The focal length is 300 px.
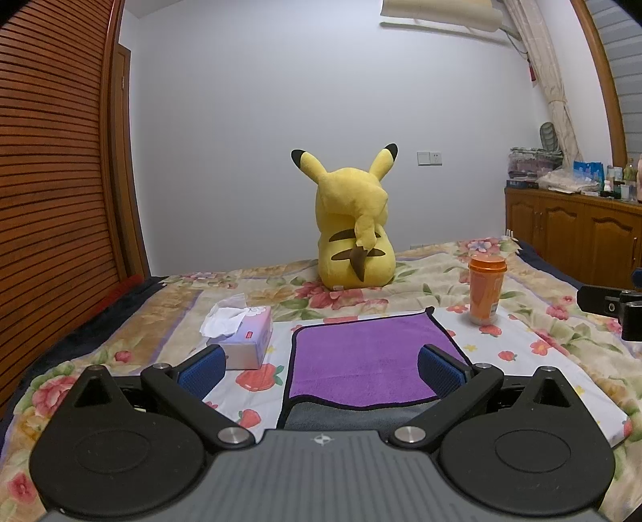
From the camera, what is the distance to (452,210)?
1798mm

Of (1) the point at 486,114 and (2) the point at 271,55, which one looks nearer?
(2) the point at 271,55

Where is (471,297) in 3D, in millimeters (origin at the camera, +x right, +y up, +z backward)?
(294, -39, -551)

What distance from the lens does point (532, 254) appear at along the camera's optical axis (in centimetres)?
95.5

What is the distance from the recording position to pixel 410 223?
1.821 meters

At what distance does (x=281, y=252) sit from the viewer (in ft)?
6.044

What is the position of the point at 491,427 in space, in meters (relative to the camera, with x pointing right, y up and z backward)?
(0.040, -0.035, -0.057)

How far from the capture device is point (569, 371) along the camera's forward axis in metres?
0.337

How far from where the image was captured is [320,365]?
1.548 feet

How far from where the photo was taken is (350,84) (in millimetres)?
1543

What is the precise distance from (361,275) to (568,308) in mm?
576

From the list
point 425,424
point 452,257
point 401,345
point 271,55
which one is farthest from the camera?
point 271,55

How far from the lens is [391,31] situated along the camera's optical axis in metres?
1.421

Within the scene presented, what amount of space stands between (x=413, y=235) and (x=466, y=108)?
968 millimetres

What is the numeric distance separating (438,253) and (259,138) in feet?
4.093

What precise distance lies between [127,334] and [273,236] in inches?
50.83

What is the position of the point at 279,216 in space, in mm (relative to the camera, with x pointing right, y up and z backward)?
(-274, 375, -1775)

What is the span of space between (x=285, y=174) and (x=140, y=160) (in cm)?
101.3

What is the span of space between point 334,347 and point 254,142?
4.985 ft

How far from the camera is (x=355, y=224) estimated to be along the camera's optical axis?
0.790 m

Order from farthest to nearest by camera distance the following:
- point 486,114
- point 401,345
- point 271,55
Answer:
point 486,114, point 271,55, point 401,345

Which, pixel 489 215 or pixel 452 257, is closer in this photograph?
pixel 452 257

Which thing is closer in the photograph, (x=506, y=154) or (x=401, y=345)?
(x=401, y=345)
